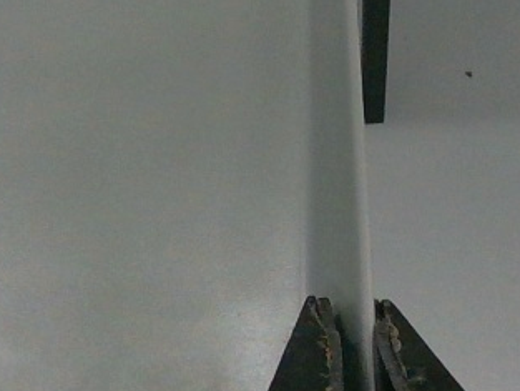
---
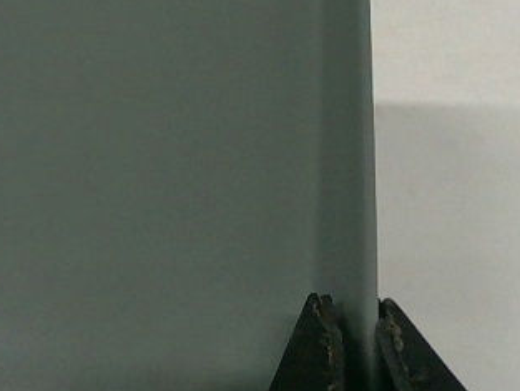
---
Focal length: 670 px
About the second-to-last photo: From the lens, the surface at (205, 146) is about 12.4 cm away.
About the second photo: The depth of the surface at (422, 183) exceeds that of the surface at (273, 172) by 12.0 cm.
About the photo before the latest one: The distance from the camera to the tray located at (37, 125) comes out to 12.7 cm.
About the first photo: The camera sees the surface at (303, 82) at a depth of 13.0 cm.
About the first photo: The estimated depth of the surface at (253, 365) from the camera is 10.2 cm.
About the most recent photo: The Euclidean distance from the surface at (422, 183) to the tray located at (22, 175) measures 15.9 cm.
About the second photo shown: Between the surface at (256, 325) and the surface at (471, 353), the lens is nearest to the surface at (256, 325).
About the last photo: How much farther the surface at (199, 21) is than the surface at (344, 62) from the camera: 2.1 cm.
